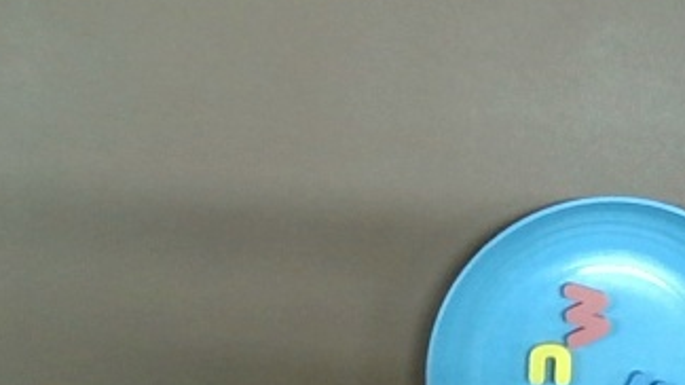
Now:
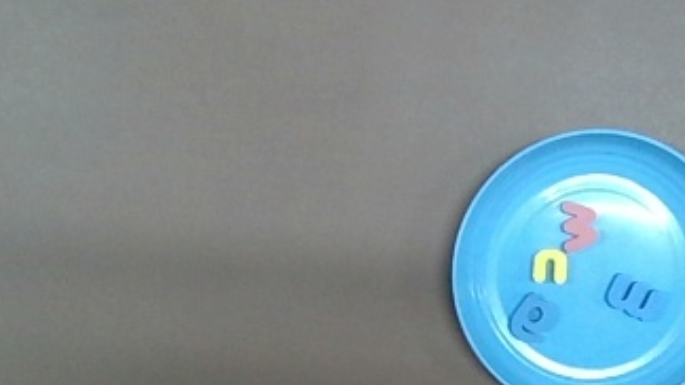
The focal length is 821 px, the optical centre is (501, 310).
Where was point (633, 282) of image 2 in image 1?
[654, 382]
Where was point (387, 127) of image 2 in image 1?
[343, 193]
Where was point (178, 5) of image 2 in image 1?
[77, 44]
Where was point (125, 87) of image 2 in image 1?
[15, 148]
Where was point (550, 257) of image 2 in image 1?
[550, 353]
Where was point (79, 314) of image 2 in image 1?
out of view
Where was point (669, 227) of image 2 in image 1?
out of view
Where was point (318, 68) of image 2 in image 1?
[254, 121]
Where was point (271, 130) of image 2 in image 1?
[198, 198]
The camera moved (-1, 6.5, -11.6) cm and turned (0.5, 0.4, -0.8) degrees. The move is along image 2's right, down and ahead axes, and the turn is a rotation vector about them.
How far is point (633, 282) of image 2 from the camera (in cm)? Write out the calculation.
In image 1: (654, 382)
Lens distortion: small
Without the rotation = (654, 382) rotated by (-0.5, -0.4, 0.8) degrees = (647, 391)
Parallax in y = 391 - 282 = 109 px
Pixels from centre = 391 - 310 = 81 px
Depth = (focal length · move down - pixels from centre · move ahead) / parallax = (821 · 6.5 - 81 · (-11.6)) / 109 = (5336.5 - (-939.6)) / 109 = 6276.1 / 109 = 57.6 cm
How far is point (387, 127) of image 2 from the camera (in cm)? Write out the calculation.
In image 1: (343, 193)
Lens distortion: small
Without the rotation = (343, 193) rotated by (-0.5, -0.4, 0.8) degrees = (339, 198)
Parallax in y = 198 - 127 = 71 px
Pixels from centre = 198 - 310 = -112 px
Depth = (focal length · move down - pixels from centre · move ahead) / parallax = (821 · 6.5 - (-112) · (-11.6)) / 71 = (5336.5 - 1299.2) / 71 = 4037.3 / 71 = 56.9 cm
